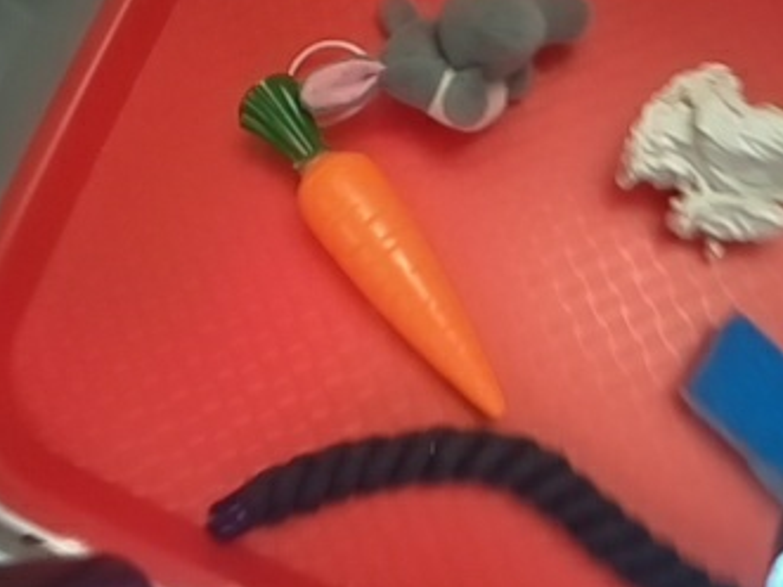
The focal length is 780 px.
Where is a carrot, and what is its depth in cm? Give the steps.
Location: (356, 211)
Opposite edges: (345, 272), (415, 223)
Apparent size = sqrt((415 - 345)^2 + (272 - 223)^2) = 85 px
Real size: about 2.4 cm
Depth = focal length * real size / apparent size = 780 * 2.4 / 85 = 22.0 cm
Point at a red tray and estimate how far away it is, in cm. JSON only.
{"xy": [154, 337], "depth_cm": 22.6}
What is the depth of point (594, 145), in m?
0.231
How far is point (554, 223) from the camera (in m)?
0.227
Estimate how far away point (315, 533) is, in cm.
21.3
